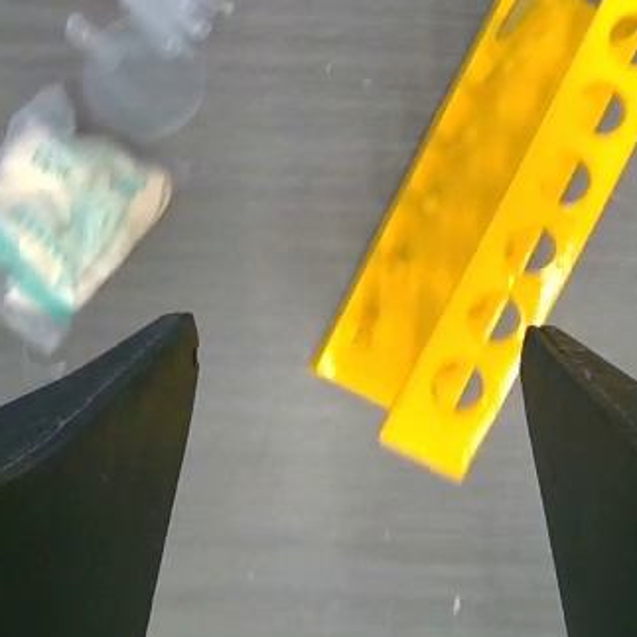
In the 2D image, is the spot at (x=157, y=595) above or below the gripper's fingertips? Below
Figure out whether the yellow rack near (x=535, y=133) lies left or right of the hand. Right
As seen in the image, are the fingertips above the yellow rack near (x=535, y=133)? No
